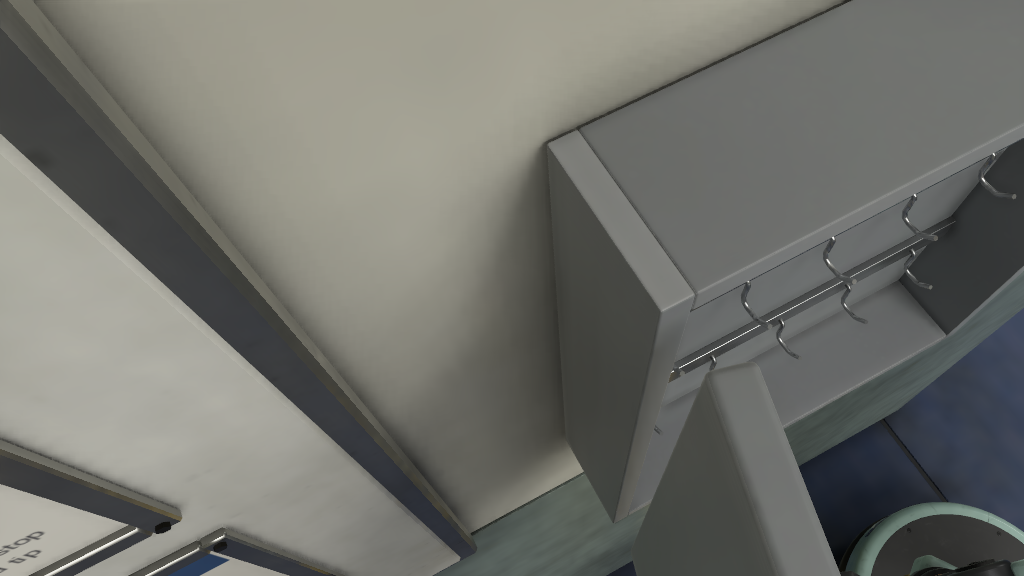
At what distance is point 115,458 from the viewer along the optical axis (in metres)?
0.24

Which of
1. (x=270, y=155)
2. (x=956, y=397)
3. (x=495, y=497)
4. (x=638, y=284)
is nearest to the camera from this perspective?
(x=270, y=155)

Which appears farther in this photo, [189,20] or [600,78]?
[600,78]

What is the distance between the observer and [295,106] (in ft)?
0.62

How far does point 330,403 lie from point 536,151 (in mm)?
125

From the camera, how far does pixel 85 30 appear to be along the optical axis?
14.8cm

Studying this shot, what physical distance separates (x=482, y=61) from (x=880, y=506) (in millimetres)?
1862

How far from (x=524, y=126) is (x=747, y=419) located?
0.11 meters

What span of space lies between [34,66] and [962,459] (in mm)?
2064

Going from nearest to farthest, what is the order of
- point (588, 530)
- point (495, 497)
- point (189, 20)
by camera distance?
point (189, 20)
point (495, 497)
point (588, 530)

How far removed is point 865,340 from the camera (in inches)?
22.53

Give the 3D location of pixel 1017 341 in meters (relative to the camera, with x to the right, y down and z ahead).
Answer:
(1.269, 0.134, 1.906)

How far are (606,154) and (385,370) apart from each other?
147 millimetres

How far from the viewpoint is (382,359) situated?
324 millimetres

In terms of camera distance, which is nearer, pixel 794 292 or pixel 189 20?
pixel 189 20

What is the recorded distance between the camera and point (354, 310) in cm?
28.1

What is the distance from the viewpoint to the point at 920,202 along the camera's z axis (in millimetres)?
449

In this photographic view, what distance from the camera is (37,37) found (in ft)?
0.42

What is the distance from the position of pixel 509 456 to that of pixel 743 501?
35.5 cm

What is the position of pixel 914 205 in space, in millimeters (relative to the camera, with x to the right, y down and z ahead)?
(238, -49, 448)

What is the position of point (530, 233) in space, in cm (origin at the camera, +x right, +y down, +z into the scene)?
(0.7, -2.1, 29.6)

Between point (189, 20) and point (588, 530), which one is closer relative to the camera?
point (189, 20)

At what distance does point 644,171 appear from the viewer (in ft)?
0.79
